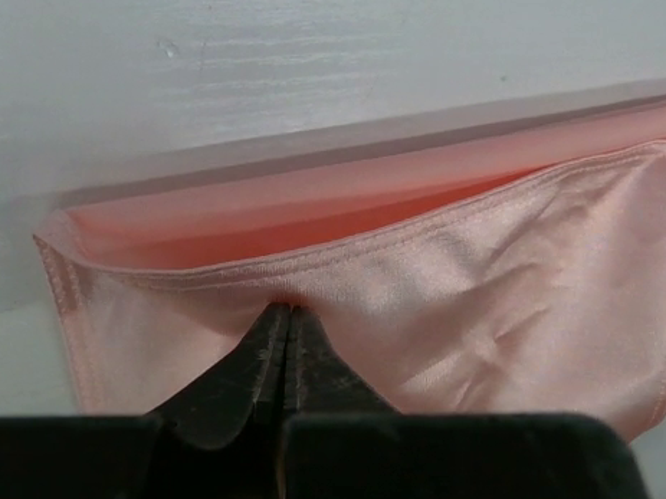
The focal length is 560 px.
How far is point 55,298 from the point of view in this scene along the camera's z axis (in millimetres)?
149

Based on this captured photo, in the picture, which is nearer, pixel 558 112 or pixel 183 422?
pixel 183 422

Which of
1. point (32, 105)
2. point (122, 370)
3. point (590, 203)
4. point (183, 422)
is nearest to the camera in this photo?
point (183, 422)

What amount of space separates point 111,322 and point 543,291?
17.1 centimetres

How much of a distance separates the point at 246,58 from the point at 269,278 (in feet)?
0.20

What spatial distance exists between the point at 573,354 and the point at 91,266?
0.706ft

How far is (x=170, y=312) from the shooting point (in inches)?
6.36

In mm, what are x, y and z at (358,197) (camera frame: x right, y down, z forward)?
(8, -16, 176)

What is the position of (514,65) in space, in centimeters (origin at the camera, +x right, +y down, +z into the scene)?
(5.9, -6.0, 18.6)

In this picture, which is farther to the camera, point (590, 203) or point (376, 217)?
point (590, 203)

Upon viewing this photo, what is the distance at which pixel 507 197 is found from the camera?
0.20 m

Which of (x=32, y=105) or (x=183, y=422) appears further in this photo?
(x=32, y=105)

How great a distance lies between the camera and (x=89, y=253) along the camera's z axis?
0.476ft

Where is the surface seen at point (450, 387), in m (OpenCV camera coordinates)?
(0.048, 0.057, 0.232)

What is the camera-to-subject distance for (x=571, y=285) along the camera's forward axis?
24.4 cm

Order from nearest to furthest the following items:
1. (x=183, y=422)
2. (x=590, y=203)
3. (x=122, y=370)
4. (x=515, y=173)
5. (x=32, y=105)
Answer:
(x=183, y=422)
(x=32, y=105)
(x=122, y=370)
(x=515, y=173)
(x=590, y=203)

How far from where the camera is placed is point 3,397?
0.16m

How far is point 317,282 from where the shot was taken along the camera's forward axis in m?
0.17

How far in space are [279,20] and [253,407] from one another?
0.346 feet

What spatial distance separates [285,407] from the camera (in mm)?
83

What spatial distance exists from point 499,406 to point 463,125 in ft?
0.44

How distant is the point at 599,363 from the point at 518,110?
14.3 centimetres

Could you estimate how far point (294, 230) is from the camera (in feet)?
0.56
